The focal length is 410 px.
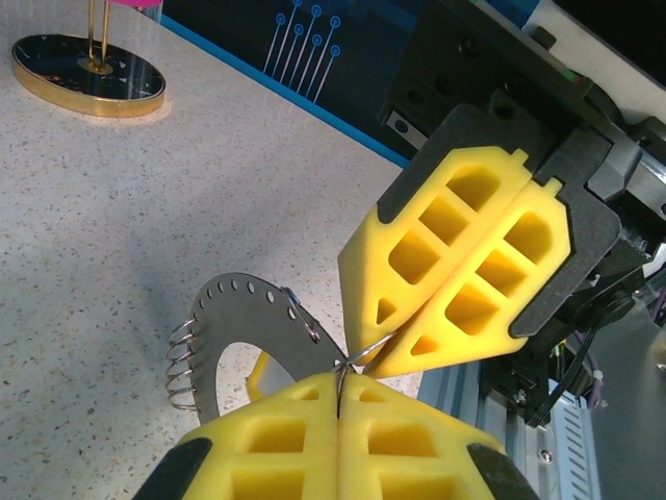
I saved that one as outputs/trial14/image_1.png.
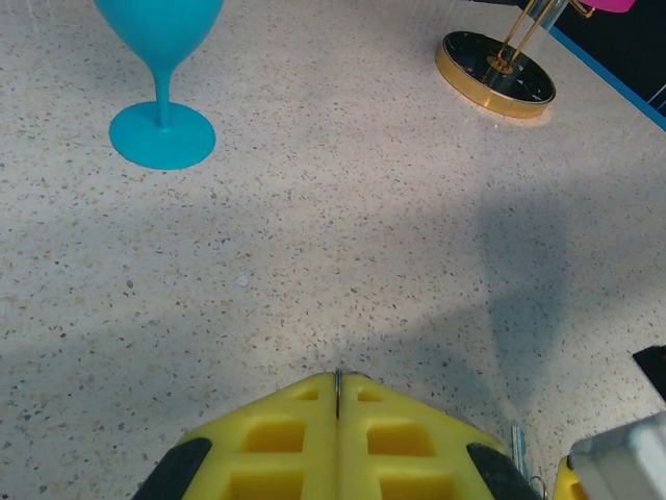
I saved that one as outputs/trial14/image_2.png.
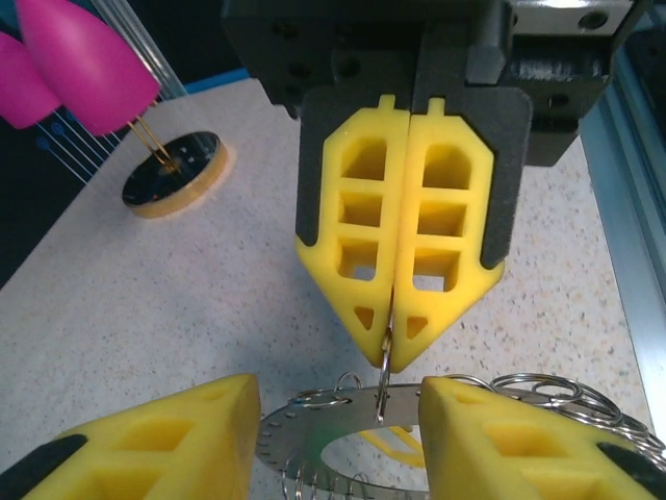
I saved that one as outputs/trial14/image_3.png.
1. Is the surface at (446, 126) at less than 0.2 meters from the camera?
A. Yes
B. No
A.
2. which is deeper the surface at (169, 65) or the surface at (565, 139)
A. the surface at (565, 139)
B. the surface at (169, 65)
B.
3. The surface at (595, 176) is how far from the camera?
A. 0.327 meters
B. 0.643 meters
A.
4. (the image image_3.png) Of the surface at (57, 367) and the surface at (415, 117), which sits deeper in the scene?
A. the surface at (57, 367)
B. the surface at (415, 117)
A.
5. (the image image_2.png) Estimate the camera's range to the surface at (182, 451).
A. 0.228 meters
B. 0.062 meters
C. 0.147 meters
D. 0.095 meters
B.
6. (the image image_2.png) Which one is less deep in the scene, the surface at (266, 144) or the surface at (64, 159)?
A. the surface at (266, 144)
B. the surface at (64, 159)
B.
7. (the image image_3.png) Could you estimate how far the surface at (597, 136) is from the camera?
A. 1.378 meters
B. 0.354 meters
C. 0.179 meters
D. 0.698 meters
B.
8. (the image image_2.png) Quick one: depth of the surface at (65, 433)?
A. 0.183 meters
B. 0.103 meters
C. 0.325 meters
A.
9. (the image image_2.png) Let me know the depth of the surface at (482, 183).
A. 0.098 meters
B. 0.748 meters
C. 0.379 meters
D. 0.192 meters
C.
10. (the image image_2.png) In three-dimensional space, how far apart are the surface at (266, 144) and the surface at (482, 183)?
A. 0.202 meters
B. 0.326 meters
A.
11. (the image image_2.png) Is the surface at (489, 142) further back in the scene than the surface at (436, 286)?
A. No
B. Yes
B.
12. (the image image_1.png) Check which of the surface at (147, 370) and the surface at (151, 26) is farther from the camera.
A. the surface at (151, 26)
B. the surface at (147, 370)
A.
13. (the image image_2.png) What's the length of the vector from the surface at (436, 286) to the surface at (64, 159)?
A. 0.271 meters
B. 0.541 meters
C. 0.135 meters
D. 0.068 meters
A.
